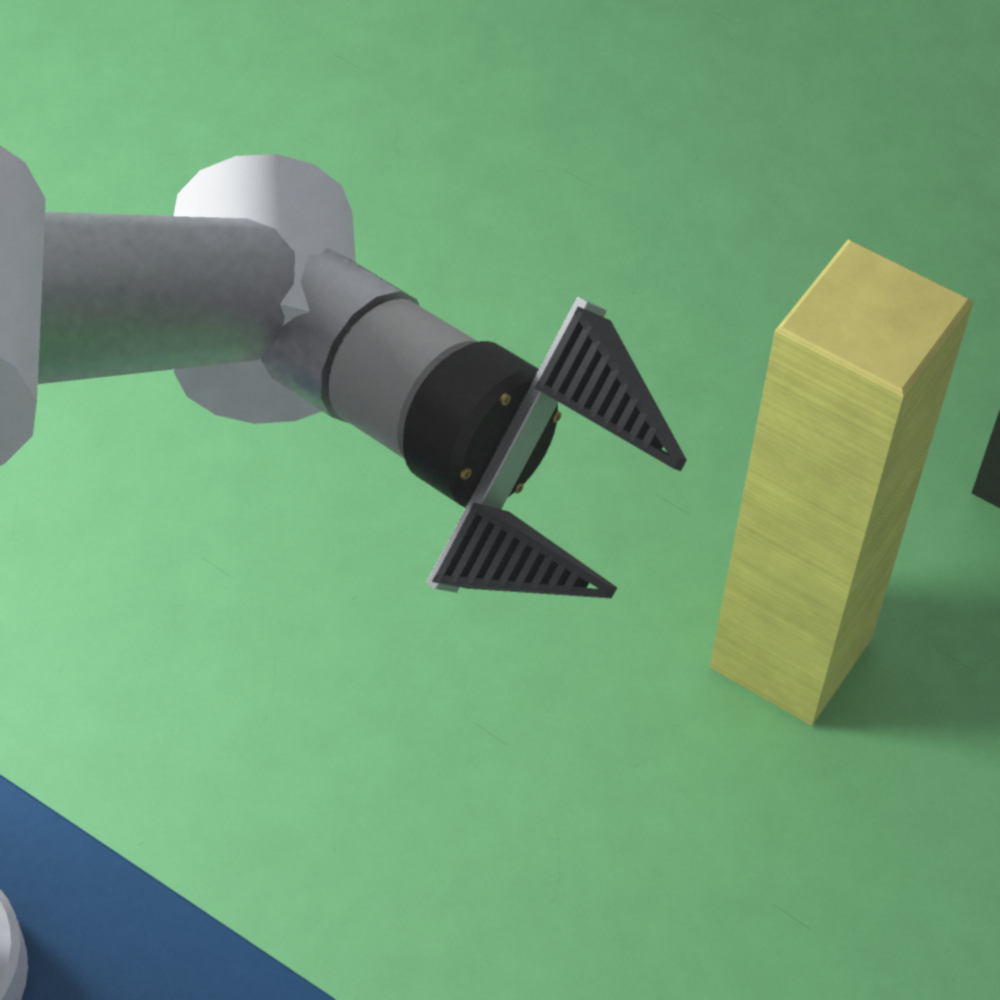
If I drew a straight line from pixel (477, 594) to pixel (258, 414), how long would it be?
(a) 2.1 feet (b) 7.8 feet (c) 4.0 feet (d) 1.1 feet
c
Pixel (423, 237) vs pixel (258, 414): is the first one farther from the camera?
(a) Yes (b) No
a
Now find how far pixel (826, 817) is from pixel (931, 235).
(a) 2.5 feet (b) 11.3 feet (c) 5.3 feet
a
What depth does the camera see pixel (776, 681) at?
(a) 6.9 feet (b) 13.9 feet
a
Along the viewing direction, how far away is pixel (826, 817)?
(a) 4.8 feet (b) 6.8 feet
b
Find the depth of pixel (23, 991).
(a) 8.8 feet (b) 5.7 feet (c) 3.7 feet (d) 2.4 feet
c
